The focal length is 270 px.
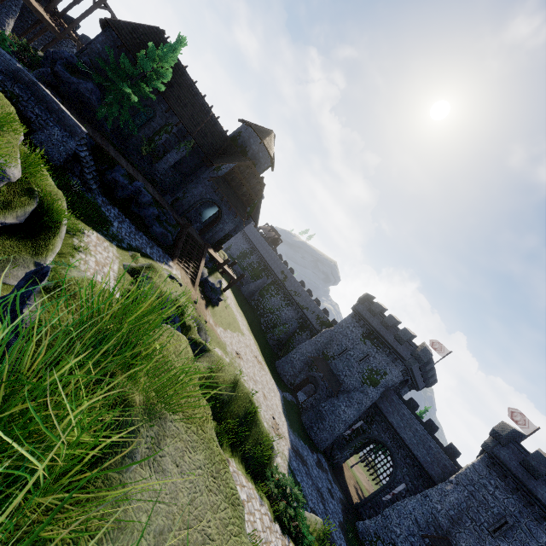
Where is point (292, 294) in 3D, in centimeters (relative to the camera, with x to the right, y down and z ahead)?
(353, 400, 5022)

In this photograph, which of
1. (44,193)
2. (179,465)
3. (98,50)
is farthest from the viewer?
(98,50)

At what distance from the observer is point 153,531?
176 cm

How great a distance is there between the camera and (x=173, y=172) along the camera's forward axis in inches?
1099

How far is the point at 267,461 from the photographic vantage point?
38.7 ft

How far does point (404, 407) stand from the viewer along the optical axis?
32281 mm

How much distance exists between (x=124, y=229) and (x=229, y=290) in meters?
27.9

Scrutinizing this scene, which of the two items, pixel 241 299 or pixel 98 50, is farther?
pixel 241 299

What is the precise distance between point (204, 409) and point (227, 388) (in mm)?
9898

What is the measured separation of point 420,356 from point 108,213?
33730 mm

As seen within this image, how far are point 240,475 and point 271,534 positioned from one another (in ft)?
7.30

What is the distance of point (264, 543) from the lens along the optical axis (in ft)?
30.0

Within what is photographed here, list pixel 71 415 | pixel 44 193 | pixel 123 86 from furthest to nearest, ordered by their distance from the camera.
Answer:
1. pixel 123 86
2. pixel 44 193
3. pixel 71 415

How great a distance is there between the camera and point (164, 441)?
2279 mm

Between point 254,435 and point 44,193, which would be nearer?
point 44,193

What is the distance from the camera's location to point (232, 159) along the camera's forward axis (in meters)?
27.8

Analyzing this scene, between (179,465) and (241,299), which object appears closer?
(179,465)

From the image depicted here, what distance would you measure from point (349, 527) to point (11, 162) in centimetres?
3350

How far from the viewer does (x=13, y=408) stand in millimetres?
1432

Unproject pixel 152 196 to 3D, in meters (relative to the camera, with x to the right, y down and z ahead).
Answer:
(-9.72, -6.15, 21.98)

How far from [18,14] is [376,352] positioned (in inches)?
2110

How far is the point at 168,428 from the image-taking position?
2.39 meters

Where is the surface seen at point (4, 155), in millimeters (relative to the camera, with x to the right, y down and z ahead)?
(-6120, -2675, 6227)
